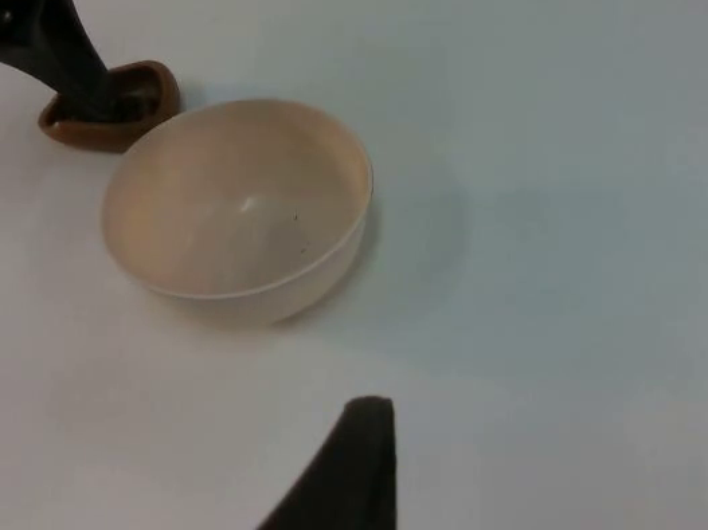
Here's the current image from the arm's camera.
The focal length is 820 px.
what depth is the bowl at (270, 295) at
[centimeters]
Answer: Roughly 40.6 cm from the viewpoint.
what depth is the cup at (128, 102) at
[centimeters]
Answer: Roughly 57.0 cm from the viewpoint.
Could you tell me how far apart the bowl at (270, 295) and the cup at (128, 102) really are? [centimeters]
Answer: 24.2 cm or so.
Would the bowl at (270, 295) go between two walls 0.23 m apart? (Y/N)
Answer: Y
